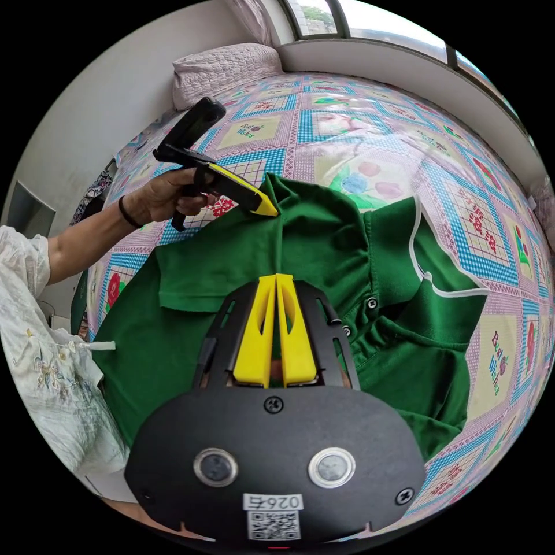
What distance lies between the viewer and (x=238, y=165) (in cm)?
38.9

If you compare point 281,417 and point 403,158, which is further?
point 403,158

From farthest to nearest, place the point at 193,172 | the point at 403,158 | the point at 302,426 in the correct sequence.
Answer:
the point at 403,158
the point at 193,172
the point at 302,426

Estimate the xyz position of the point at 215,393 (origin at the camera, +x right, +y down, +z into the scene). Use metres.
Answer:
(-0.022, 0.039, 0.047)

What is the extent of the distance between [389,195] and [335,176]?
0.405ft

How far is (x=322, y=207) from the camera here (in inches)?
9.27

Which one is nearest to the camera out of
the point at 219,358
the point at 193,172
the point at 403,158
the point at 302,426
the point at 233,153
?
the point at 302,426

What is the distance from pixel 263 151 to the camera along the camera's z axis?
0.390 meters

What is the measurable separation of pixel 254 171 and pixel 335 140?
252 mm

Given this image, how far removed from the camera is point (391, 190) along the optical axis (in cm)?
26.3

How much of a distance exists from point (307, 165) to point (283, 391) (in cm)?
42.9

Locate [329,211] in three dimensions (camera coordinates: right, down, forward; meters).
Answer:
(0.080, -0.108, 0.235)

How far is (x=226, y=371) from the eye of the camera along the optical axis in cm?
6.2

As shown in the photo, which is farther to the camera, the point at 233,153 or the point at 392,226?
the point at 233,153

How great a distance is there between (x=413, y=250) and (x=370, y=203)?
0.122 m

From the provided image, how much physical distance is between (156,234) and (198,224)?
0.596 feet

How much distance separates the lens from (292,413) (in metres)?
0.043

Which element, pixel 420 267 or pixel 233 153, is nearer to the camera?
pixel 420 267

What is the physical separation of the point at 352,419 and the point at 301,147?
1.713ft

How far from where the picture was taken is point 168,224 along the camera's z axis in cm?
37.6

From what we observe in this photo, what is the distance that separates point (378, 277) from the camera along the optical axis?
0.677ft

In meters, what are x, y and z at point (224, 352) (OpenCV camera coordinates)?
(-0.025, 0.033, 0.068)

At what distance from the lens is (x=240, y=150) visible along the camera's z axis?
1.377 ft
